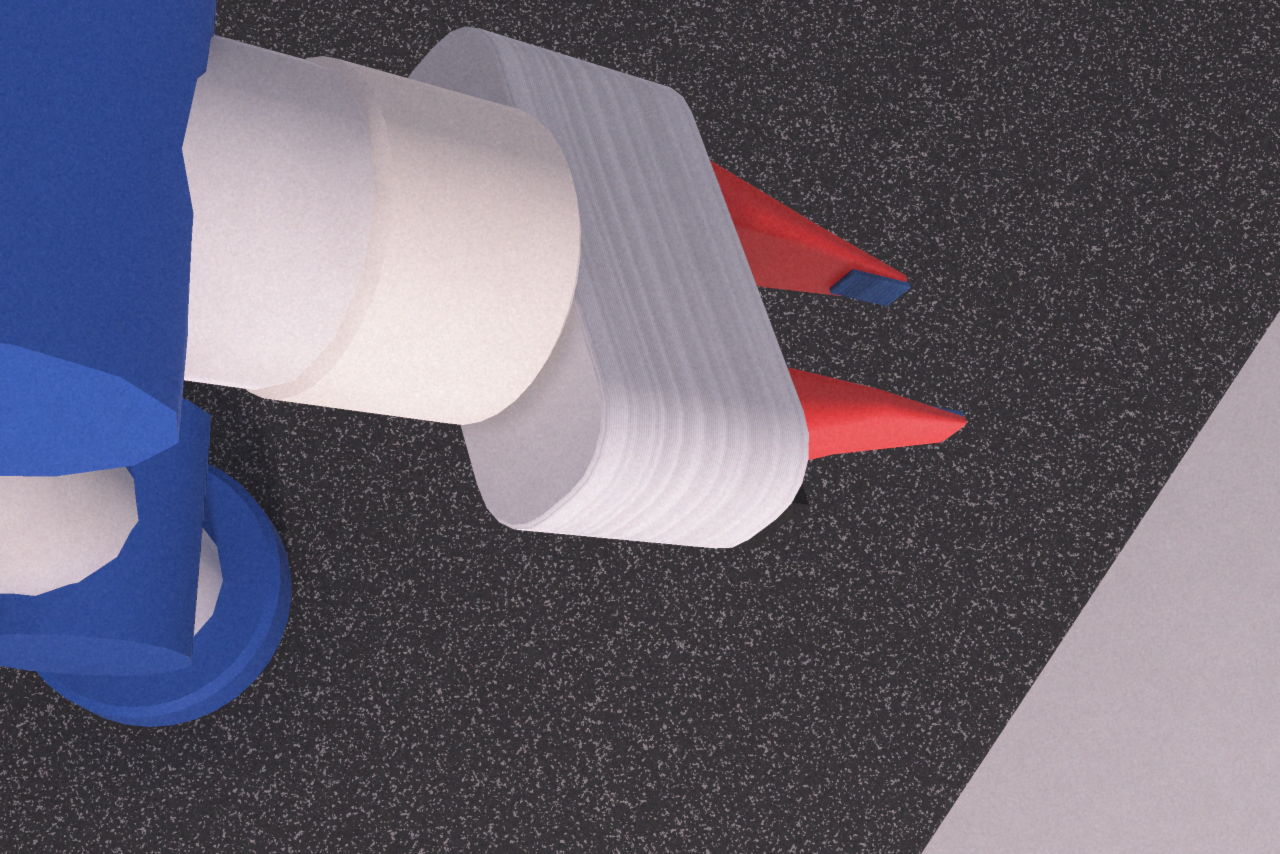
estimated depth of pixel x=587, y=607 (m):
0.877
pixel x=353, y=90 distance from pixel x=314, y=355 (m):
0.054
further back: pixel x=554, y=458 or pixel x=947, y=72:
pixel x=947, y=72
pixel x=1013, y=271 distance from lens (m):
0.922
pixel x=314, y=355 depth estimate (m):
0.389
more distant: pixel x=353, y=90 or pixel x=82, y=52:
pixel x=353, y=90
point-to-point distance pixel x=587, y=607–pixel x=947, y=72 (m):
0.319
